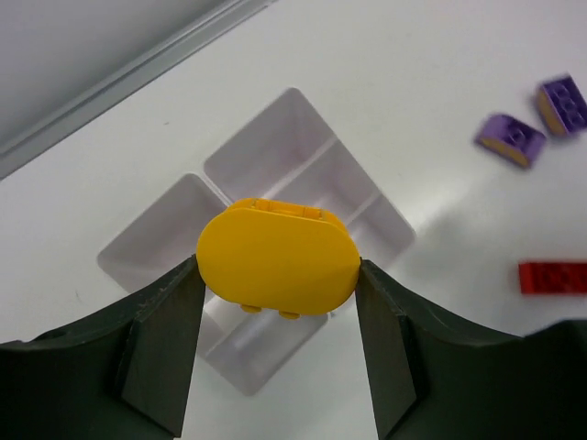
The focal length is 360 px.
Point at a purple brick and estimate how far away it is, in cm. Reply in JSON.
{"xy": [506, 137], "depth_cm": 36.1}
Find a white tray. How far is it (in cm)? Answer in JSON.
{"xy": [286, 156], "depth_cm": 35.9}
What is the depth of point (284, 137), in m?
0.32
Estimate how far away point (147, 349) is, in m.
0.09
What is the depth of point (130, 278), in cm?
27.4
